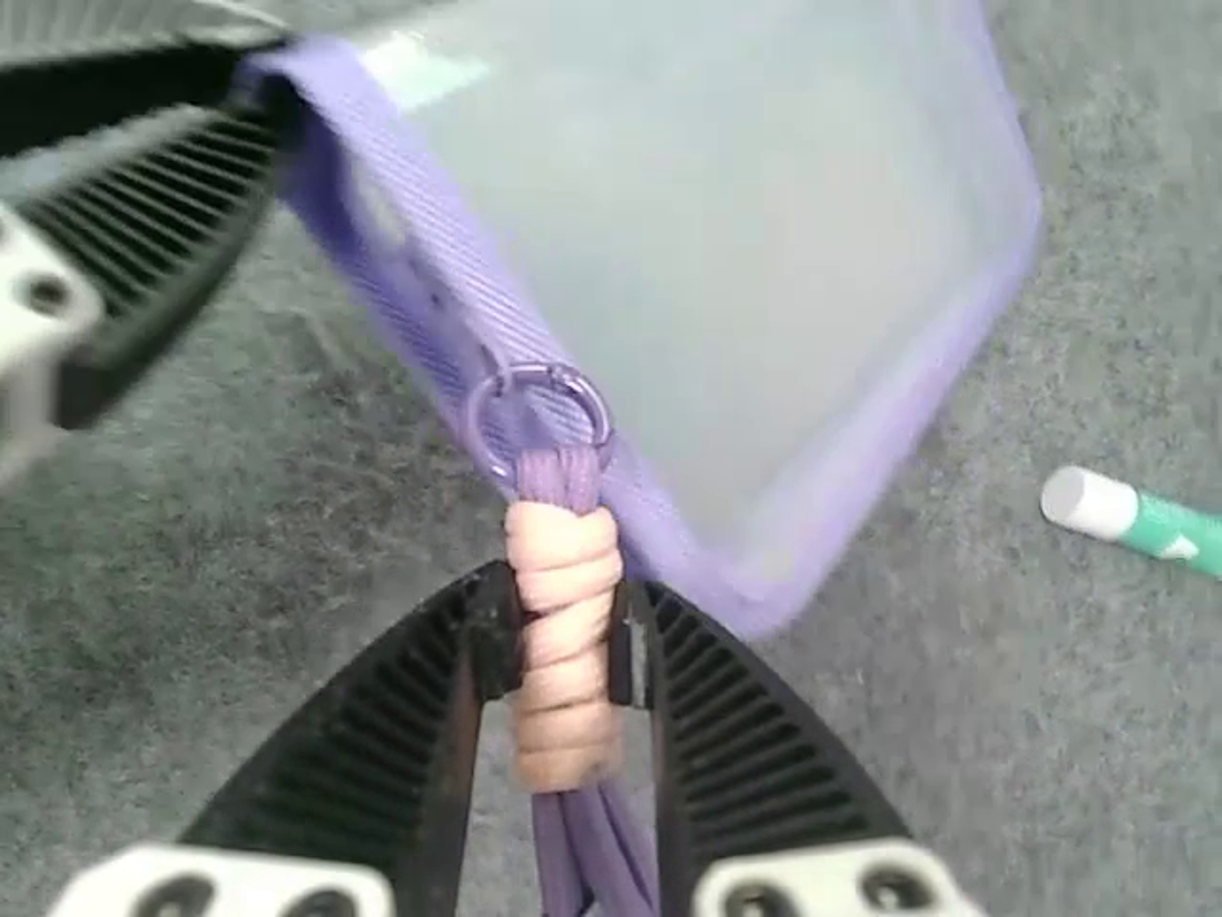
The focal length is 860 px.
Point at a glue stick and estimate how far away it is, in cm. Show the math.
Pixel: (1137, 518)
Opposite edges: (1127, 547), (1145, 494)
Apparent span = sqrt((1145 - 1127)**2 + (547 - 494)**2) = 56 px
Actual span ~ 1.8 cm
Depth = focal length * actual span / apparent span = 860 * 1.8 / 56 = 27.6 cm
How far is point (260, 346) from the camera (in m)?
0.237
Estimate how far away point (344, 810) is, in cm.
8.2
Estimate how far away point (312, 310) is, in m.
0.239
